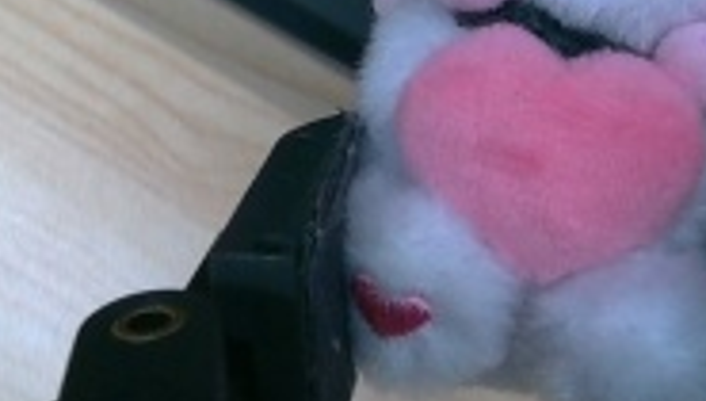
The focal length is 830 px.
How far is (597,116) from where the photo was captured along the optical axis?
69 millimetres

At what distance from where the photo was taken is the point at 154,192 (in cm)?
20.6

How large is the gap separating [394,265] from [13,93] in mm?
159

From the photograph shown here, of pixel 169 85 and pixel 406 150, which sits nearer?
pixel 406 150

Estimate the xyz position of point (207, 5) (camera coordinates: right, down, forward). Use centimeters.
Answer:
(-3.4, -4.7, 20.5)

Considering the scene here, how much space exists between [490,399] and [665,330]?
0.132 metres

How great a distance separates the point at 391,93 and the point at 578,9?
20mm

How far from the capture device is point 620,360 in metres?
0.072

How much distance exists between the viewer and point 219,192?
204mm

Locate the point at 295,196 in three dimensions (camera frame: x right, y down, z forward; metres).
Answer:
(-0.005, 0.000, 0.083)

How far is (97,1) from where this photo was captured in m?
0.207

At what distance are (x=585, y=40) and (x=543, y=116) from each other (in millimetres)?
12

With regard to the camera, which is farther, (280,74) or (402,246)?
(280,74)

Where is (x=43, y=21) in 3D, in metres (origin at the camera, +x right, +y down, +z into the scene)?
(-0.073, -0.043, 0.208)

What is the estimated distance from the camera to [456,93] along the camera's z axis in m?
0.073

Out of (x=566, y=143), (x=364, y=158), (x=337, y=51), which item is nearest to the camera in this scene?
(x=566, y=143)

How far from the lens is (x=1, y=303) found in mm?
208

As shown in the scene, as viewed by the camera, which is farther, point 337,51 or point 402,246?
point 337,51

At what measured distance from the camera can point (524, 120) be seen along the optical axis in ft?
0.229

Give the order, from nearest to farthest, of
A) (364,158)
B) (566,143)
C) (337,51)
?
(566,143), (364,158), (337,51)

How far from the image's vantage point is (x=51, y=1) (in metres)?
0.208

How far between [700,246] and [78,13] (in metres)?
0.169
